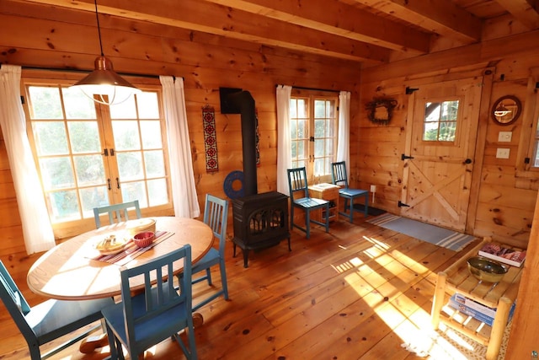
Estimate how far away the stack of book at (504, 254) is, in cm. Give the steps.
Edges: (480, 248), (524, 260)
Actual size ≈ 35.7 cm
Apparent size = √((524 − 480)² + (260 − 248)²) = 46 px
Focal length ≈ 260 px
Depth = focal length × actual size / apparent size = 260 × 35.7 / 46 = 201.8 cm
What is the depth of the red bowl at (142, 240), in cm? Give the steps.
Edges: (133, 238), (155, 238)
Actual size ≈ 14.6 cm
Apparent size = 155 − 133 = 22 px
Depth = focal length × actual size / apparent size = 260 × 14.6 / 22 = 172.5 cm
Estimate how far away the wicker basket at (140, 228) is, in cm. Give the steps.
Edges: (125, 228), (156, 223)
Actual size ≈ 22.4 cm
Apparent size = √((156 − 125)² + (228 − 223)²) = 31 px
Depth = focal length × actual size / apparent size = 260 × 22.4 / 31 = 187.9 cm
